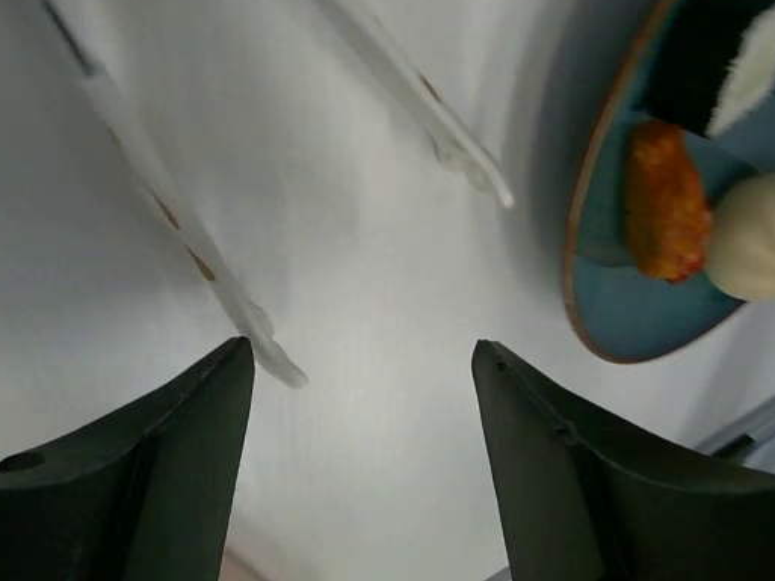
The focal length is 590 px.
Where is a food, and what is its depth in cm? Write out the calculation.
Location: (665, 204)
Edge pixels: (624, 201), (706, 201)
Size in pixels = 706 - 624 = 82 px
Real size ~ 2.8 cm
Depth = focal length * real size / size in pixels = 590 * 2.8 / 82 = 20.1 cm
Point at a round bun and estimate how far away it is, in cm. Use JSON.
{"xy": [769, 245], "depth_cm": 25.0}
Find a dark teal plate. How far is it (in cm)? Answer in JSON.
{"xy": [632, 317], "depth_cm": 25.9}
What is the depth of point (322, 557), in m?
0.27
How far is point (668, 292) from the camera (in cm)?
27.4
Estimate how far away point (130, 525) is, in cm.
7.2
